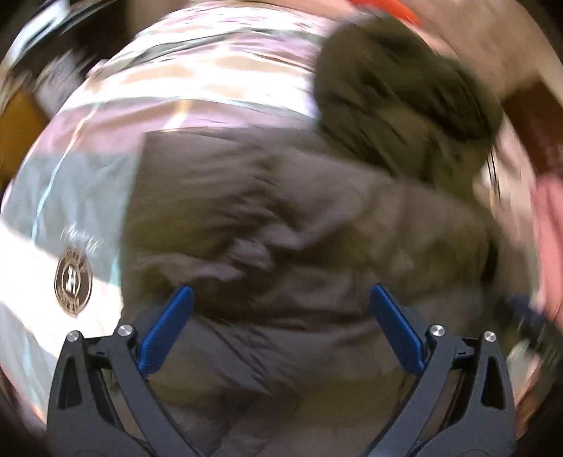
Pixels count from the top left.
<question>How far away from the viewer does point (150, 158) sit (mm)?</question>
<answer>Close to 199 millimetres.</answer>
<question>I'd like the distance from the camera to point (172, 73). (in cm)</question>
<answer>It's roughly 31 centimetres from the lens.</answer>
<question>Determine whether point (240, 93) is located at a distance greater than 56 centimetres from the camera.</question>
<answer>nope</answer>
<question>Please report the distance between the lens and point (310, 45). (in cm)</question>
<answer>That's 38 centimetres.</answer>
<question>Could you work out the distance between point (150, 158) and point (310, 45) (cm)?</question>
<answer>I get 46 centimetres.</answer>
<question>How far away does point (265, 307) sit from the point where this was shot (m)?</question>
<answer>The depth is 0.18 metres.</answer>
